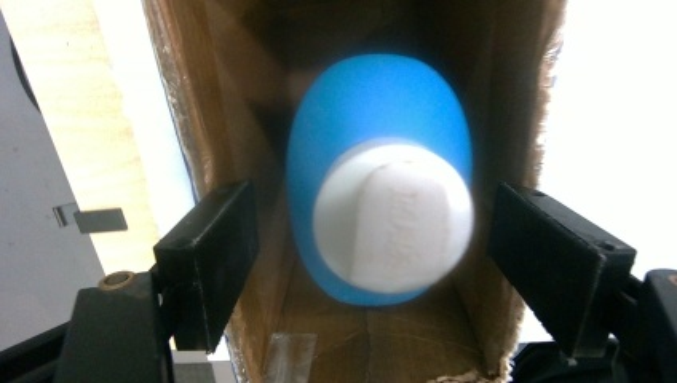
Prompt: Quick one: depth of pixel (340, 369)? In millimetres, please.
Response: Around 140 millimetres.

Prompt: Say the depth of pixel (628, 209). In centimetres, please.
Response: It's 27 centimetres away.

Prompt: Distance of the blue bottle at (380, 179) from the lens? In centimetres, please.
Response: About 6 centimetres.

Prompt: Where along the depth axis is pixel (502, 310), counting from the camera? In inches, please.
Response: 4 inches from the camera.

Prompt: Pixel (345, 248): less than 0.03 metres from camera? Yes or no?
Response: no

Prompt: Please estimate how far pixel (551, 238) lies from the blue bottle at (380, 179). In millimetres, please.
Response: I get 40 millimetres.

